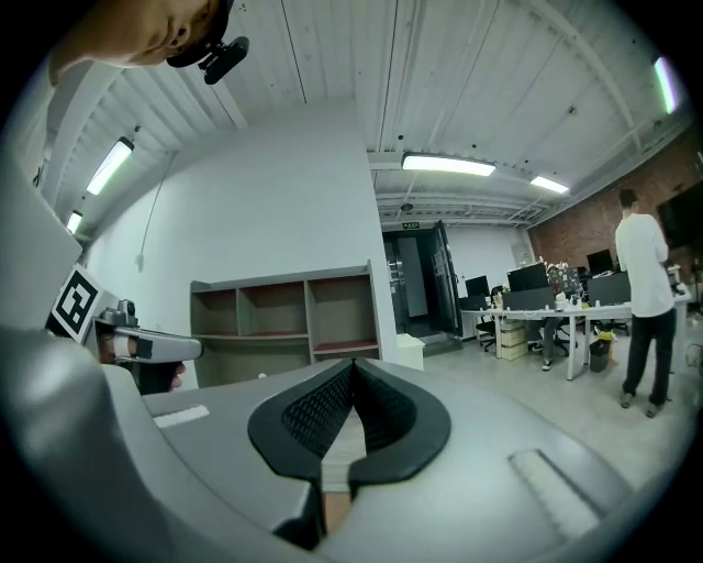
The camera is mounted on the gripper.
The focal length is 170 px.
| depth of pixel 497,188 (m) | 2.3 |
| pixel 470,203–pixel 300,167 distance (m) | 3.1 |
| sensor-to-pixel 488,327 distance (m) | 2.4 |
